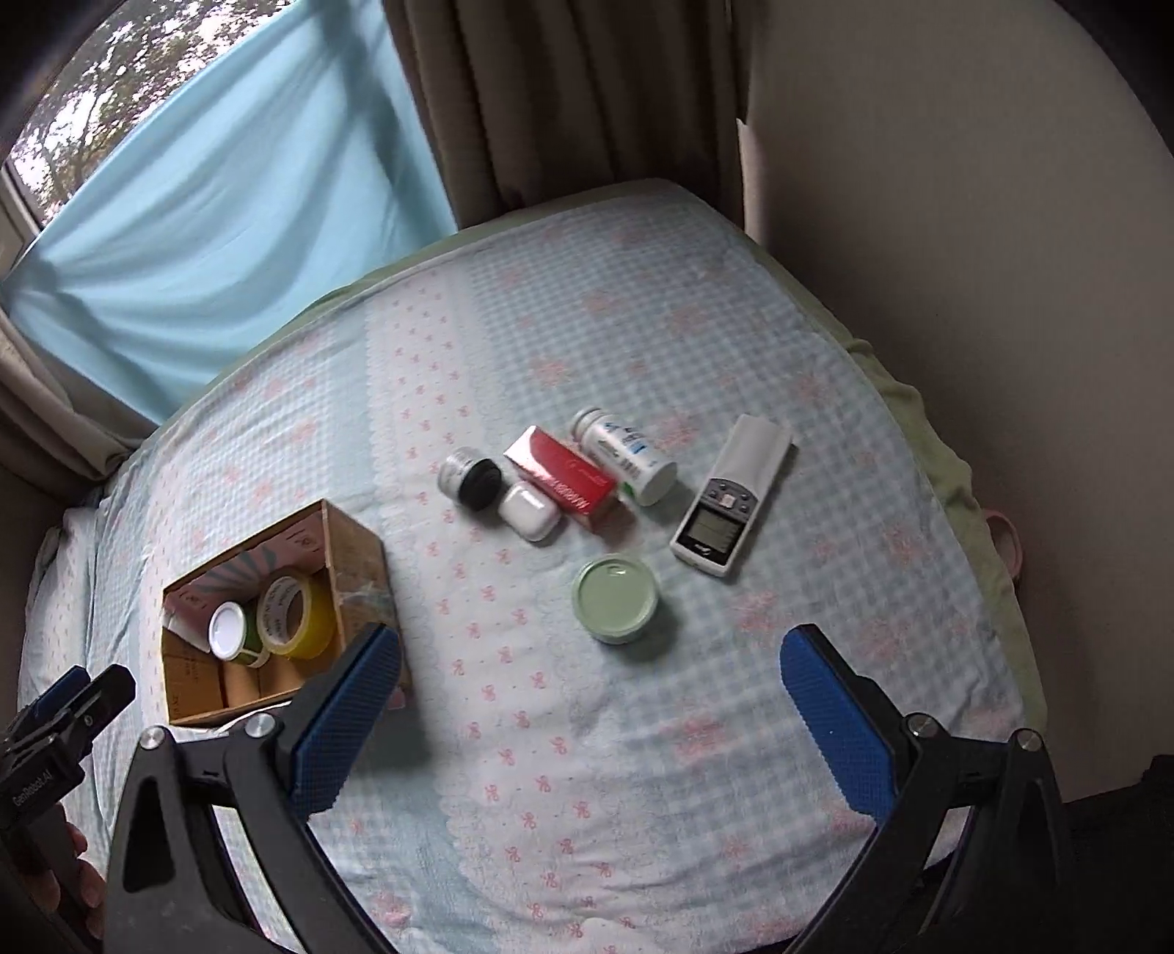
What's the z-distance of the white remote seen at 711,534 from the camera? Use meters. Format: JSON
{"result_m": 0.379}
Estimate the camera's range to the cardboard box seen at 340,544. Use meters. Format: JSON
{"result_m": 0.349}
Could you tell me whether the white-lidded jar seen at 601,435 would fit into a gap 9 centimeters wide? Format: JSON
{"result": true}
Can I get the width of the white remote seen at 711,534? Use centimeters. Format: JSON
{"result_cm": 5.8}
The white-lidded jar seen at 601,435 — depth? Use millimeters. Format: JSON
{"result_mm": 410}
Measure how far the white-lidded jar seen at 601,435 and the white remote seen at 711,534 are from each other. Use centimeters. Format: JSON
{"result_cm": 13.3}
